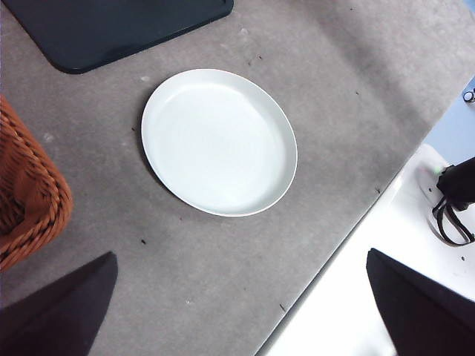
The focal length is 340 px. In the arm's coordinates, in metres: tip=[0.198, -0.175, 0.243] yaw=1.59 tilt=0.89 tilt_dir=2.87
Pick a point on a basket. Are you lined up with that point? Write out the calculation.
Basket: at (30, 201)
Going straight down, the gripper lands at: (166, 317)
Offset right in the picture ~ -0.122 m
Offset up in the picture ~ 0.080 m
Picture right, in the arm's axes = (cos(yaw), sin(yaw)) = (cos(1.59), sin(1.59)) = (-0.019, 1.000)
Picture up, in the arm's axes = (-sin(yaw), cos(yaw)) = (-1.000, -0.019)
Move = offset right * picture right + offset up * picture up = -0.122 * (-0.019, 1.000) + 0.080 * (-1.000, -0.019) = (-0.078, -0.124) m
New position = tip + move = (0.198, -0.175) + (-0.078, -0.124) = (0.120, -0.299) m
Distance to move = sqrt((-0.078)**2 + (-0.124)**2) = 0.146 m
Lined up (within 0.02 m)? 0.146 >= 0.02, so no
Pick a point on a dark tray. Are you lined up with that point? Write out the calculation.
Dark tray: at (112, 30)
Going straight down, the gripper lands at: (166, 317)
Offset right in the picture ~ -0.096 m
Offset up in the picture ~ 0.307 m
Picture right, in the arm's axes = (cos(yaw), sin(yaw)) = (cos(1.59), sin(1.59)) = (-0.019, 1.000)
Picture up, in the arm's axes = (-sin(yaw), cos(yaw)) = (-1.000, -0.019)
Move = offset right * picture right + offset up * picture up = -0.096 * (-0.019, 1.000) + 0.307 * (-1.000, -0.019) = (-0.305, -0.102) m
New position = tip + move = (0.198, -0.175) + (-0.305, -0.102) = (-0.107, -0.277) m
Distance to move = sqrt((-0.305)**2 + (-0.102)**2) = 0.322 m
Lined up (within 0.02 m)? 0.322 >= 0.02, so no
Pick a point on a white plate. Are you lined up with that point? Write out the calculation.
White plate: at (219, 142)
Going straight down, the gripper lands at: (166, 317)
Offset right in the picture ~ 0.041 m
Offset up in the picture ~ 0.193 m
Picture right, in the arm's axes = (cos(yaw), sin(yaw)) = (cos(1.59), sin(1.59)) = (-0.019, 1.000)
Picture up, in the arm's axes = (-sin(yaw), cos(yaw)) = (-1.000, -0.019)
Move = offset right * picture right + offset up * picture up = 0.041 * (-0.019, 1.000) + 0.193 * (-1.000, -0.019) = (-0.194, 0.037) m
New position = tip + move = (0.198, -0.175) + (-0.194, 0.037) = (0.004, -0.138) m
Distance to move = sqrt((-0.194)**2 + 0.037**2) = 0.197 m
Lined up (within 0.02 m)? 0.197 >= 0.02, so no
